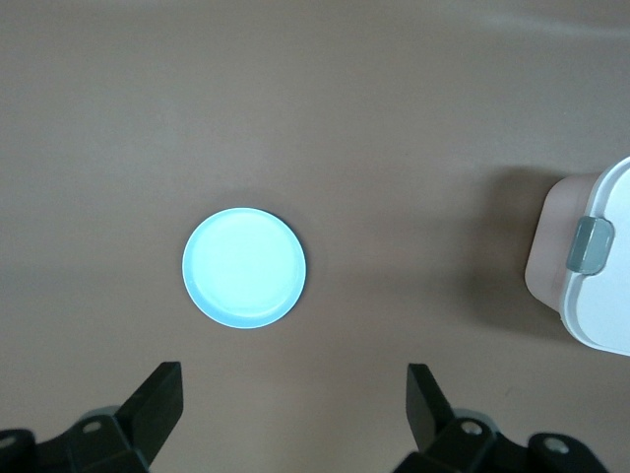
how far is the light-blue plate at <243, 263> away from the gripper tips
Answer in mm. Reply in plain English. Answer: The straight-line distance between the gripper tips and the light-blue plate at <243, 263> is 438 mm.
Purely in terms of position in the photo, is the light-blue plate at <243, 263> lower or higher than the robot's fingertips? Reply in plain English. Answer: The light-blue plate at <243, 263> is higher in the photo.
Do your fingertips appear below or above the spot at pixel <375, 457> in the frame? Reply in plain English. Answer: In the frame, the fingertips are above the spot at pixel <375, 457>.
